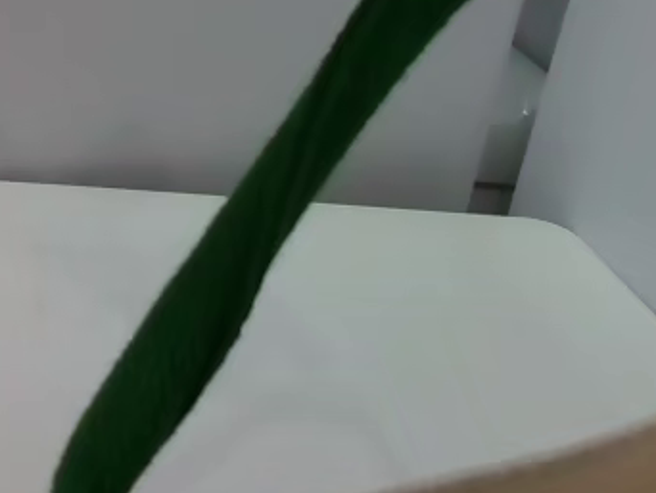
**In this image, which is closer: the surface at 35,45 or the surface at 98,367?
A: the surface at 98,367
B: the surface at 35,45**
A

**Depth-wise, which is further back, the surface at 148,252 or the surface at 313,376?
A: the surface at 313,376
B: the surface at 148,252**
B

**Which of the surface at 403,369 or the surface at 478,200 is the shorter distance from the camera?
A: the surface at 403,369
B: the surface at 478,200**
A

